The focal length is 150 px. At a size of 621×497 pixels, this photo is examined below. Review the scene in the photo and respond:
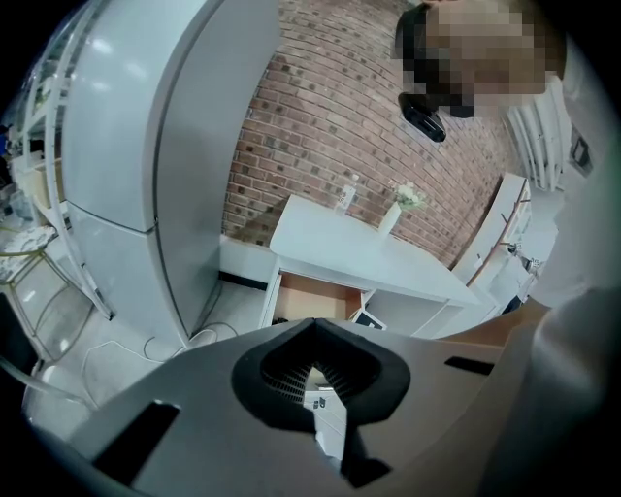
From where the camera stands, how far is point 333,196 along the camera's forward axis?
2.646 ft

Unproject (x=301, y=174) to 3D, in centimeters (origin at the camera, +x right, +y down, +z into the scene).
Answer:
(-5.2, -38.5, 72.9)

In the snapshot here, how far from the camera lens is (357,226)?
72.6 cm

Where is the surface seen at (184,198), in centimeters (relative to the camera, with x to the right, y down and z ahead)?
(-38.2, -14.6, 35.0)

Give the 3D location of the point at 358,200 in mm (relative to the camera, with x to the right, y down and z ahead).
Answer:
(282, -276, 829)

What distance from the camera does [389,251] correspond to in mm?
588

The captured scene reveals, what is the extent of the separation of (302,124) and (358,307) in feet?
2.77

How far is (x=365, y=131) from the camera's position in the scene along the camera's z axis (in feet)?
2.07

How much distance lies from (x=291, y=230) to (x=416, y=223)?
1.01 m

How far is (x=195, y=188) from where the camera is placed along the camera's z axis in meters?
0.39

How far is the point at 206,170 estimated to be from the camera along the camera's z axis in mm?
416

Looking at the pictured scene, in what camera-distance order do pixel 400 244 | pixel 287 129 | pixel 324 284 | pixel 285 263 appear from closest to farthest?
1. pixel 285 263
2. pixel 324 284
3. pixel 287 129
4. pixel 400 244

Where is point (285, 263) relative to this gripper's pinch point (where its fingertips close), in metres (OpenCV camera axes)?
(-0.072, -0.010, 0.257)

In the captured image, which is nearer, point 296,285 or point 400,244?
point 296,285

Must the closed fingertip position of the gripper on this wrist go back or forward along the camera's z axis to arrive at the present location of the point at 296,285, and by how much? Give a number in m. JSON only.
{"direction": "forward", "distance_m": 0.362}

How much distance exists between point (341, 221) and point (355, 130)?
19.73 inches

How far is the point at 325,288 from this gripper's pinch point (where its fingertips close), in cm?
38.5

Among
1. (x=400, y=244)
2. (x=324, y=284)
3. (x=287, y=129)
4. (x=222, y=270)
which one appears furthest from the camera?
(x=222, y=270)

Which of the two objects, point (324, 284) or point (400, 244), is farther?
point (400, 244)

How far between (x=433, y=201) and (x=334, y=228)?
897 mm

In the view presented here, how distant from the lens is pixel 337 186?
0.78m

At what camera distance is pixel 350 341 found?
67 mm

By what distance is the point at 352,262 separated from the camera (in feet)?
1.20

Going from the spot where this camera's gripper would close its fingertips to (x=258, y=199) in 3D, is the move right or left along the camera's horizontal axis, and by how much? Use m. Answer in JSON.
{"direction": "left", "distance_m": 0.302}

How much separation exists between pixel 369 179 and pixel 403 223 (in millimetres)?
422

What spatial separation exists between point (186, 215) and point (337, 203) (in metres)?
0.65

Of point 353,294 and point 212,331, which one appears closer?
point 353,294
